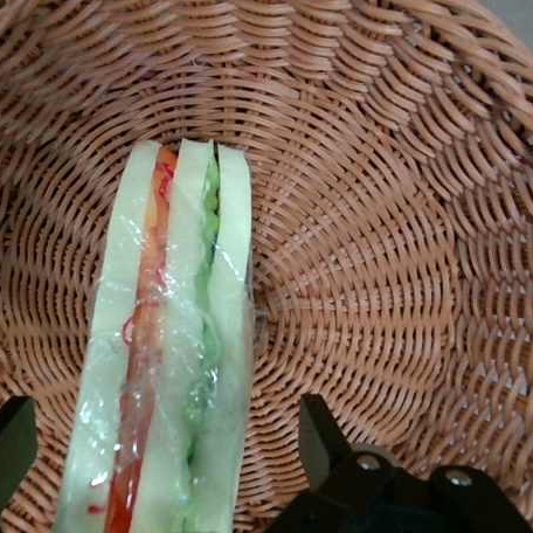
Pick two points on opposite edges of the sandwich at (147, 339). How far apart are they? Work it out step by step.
True span ≈ 5.1 cm
Opposite edges: (90, 330), (251, 357)
Apparent span = √((251 - 90)² + (357 - 330)²) = 163 px
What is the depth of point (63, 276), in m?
0.22
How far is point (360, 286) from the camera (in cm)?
20.1
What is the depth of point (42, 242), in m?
0.21
